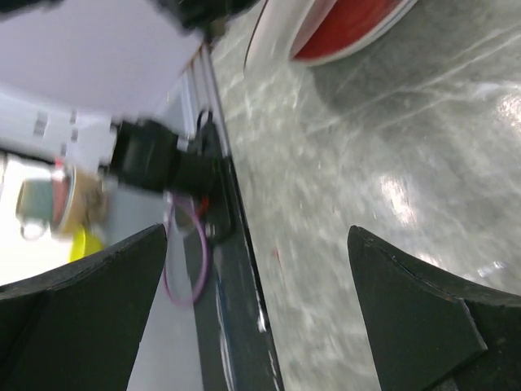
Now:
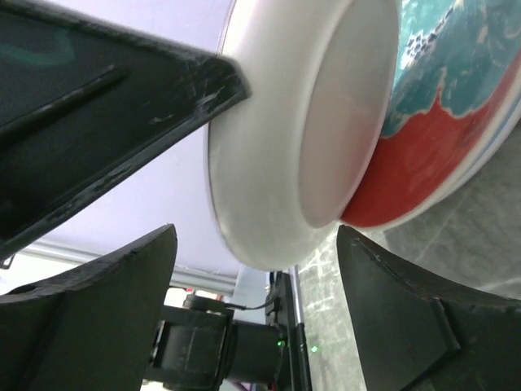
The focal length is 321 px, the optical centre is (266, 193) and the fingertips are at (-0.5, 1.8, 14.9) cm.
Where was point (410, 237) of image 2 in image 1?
[334, 76]
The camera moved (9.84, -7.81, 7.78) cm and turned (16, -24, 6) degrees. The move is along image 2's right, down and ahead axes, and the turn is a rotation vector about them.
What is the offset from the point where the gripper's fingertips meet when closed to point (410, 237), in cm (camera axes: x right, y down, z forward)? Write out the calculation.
Same point in image 1: (334, 76)
Lens distortion: small
Without the rotation = (334, 76) rotated by (-16, 24, -6) degrees = (477, 144)
Disparity in y = 144 - 237 = -93 px
Pixels from centre = 144 - 193 = -49 px
Depth = (focal length · move down - pixels from centre · move ahead) / disparity = (321 · (-7.81) - (-49) · 7.78) / (-93) = (-2507.01 - (-381.22)) / (-93) = -2125.79 / (-93) = 22.9 cm
Right of the camera = (x - centre x) · depth / focal length = (410 - 266) · 22.9 / 321 = 10.3 cm
Down from the camera = (y - centre y) · depth / focal length = (237 - 193) · 22.9 / 321 = 3.1 cm
Offset = (right, down, depth) - fingertips = (10.3, 3.1, 22.9) - (-0.5, 1.8, 14.9) = (10.8, 1.3, 8.0) cm
Between the fingers? no
